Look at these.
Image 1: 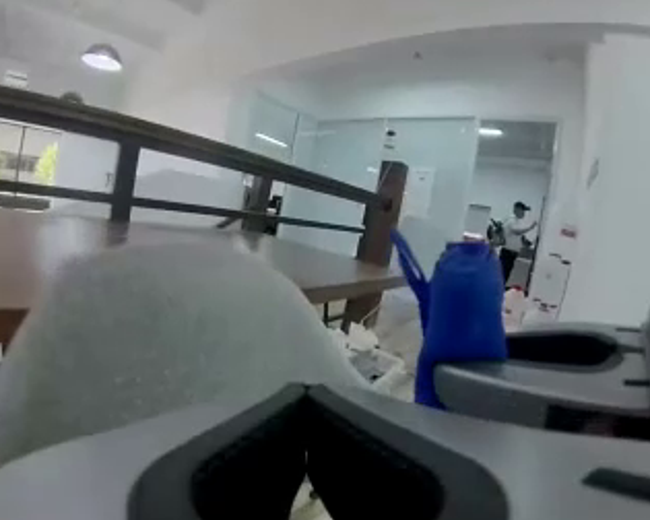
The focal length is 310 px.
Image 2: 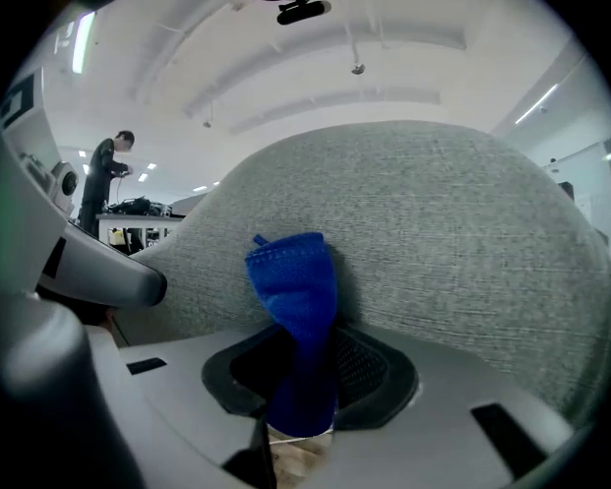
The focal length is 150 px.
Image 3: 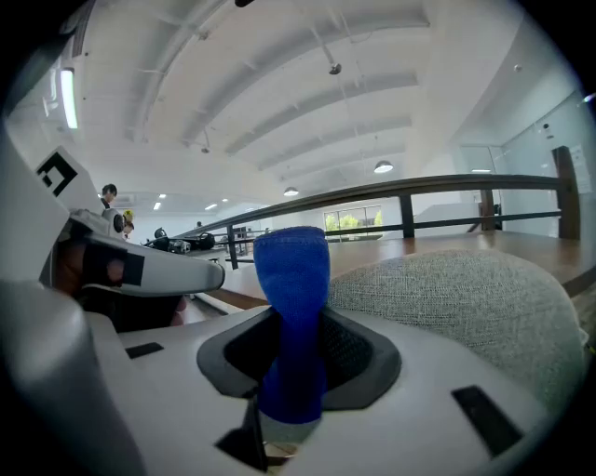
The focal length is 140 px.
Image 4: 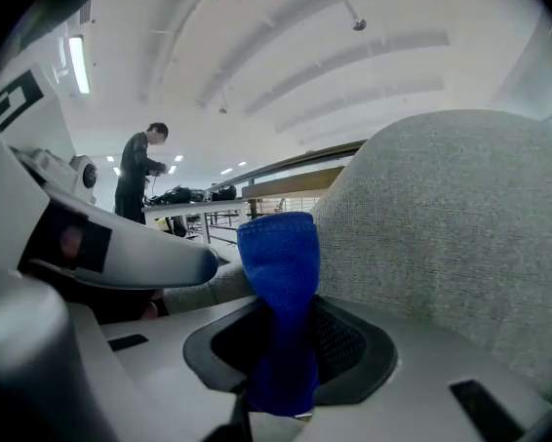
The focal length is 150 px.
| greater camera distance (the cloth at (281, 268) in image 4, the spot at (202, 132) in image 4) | The spot at (202, 132) in image 4. |
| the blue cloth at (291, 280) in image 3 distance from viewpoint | 9.1 cm. |
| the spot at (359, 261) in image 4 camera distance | 11.5 cm. |
